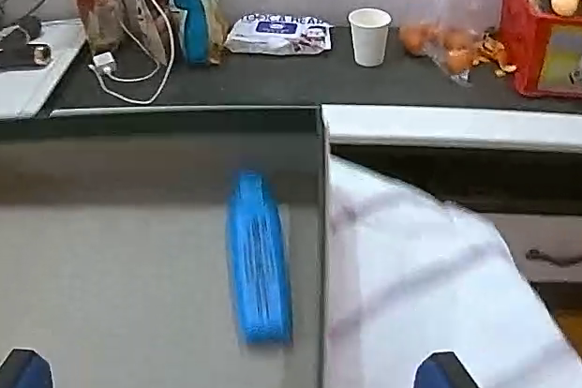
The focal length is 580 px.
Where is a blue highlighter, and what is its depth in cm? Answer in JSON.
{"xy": [260, 261], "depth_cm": 27.8}
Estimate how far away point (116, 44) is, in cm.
112.1
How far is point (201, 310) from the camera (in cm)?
27.7
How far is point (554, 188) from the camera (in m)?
0.860
